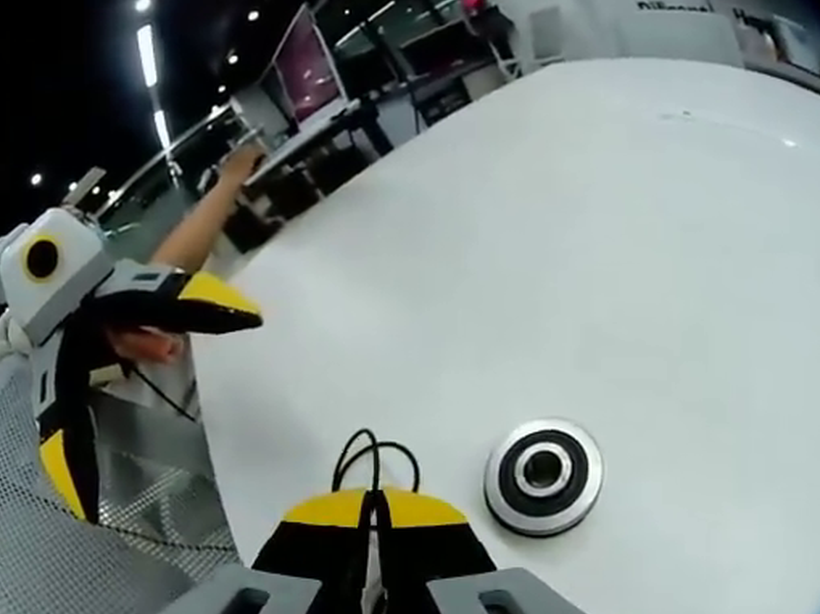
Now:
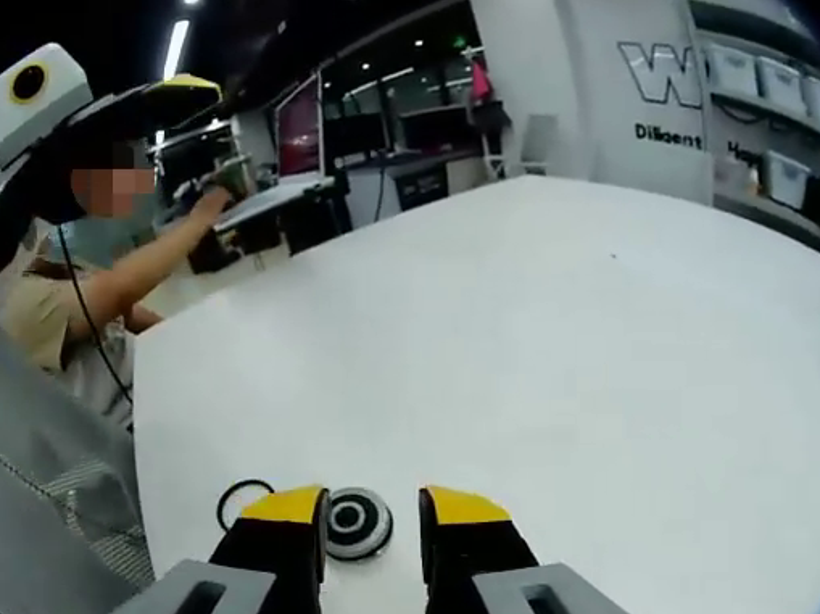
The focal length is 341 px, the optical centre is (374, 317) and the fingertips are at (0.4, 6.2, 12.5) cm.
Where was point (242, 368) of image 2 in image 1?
[314, 312]
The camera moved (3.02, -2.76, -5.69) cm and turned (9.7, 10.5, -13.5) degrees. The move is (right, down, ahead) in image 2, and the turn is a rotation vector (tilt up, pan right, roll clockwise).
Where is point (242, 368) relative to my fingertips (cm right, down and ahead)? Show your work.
In image 1: (314, 312)
Lens distortion: too large to triangulate
Estimated depth: about 33.3 cm
Right of the camera: about -13.7 cm
Down from the camera: about 5.2 cm
Offset = (right, down, depth) - fingertips = (-13.7, 5.2, 33.3) - (0.4, 6.2, 12.5) = (-14.1, -1.0, 20.8) cm
Is that point where the fingertips would close? no
